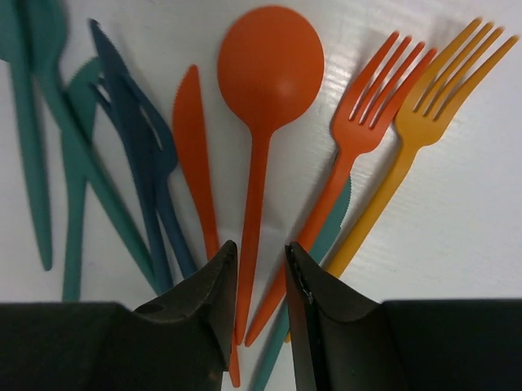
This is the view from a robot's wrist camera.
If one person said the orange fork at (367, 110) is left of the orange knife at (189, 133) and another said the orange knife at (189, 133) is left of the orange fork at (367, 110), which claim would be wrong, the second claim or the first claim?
the first claim

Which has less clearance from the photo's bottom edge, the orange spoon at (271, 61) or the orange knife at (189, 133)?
the orange knife

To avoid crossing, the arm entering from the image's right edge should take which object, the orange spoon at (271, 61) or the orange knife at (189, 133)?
the orange spoon

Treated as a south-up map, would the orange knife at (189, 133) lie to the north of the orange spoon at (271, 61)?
yes

